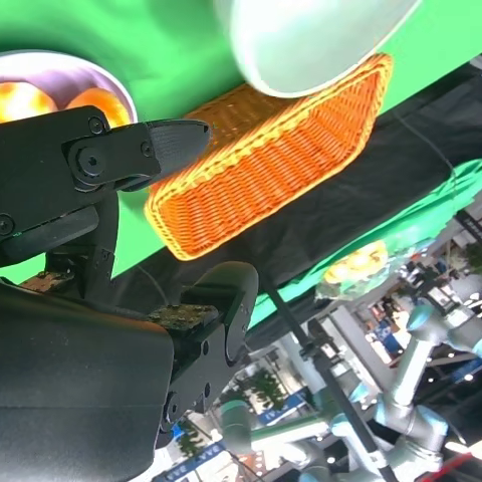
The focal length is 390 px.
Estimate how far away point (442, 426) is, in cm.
139.1
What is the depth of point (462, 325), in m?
1.02
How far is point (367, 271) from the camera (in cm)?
100.8
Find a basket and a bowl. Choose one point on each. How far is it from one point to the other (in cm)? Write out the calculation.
Basket: pixel (275, 148), depth ≈ 54.8 cm
Bowl: pixel (61, 74), depth ≈ 30.7 cm
Offset across the image ≈ 22.4 cm
Depth offset = 54.8 - 30.7 = 24.1 cm
Total distance = √(offset across the image² + depth offset²) = √(22.4² + 24.1²) = 32.9 cm
